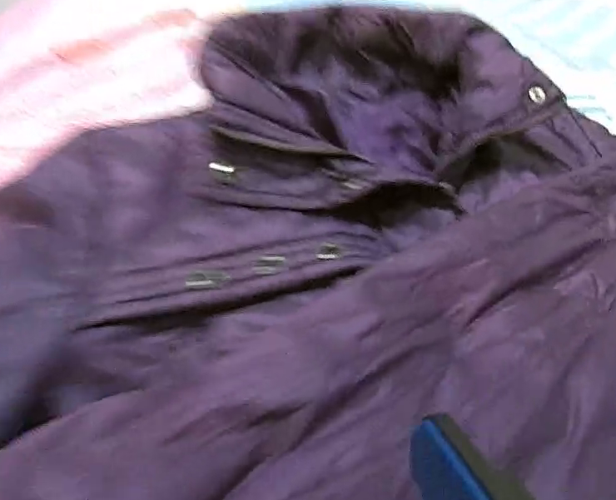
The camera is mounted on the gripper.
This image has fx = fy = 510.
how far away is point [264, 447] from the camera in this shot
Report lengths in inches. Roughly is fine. The camera is 6 in from point [264, 447].
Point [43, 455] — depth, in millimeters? 144 mm from the camera.
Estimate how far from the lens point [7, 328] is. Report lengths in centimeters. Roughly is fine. Close to 17 cm.
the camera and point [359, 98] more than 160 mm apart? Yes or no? yes
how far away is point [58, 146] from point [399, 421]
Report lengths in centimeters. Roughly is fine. About 23 cm apart.
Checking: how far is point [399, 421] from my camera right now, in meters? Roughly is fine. Its depth is about 0.17 m.
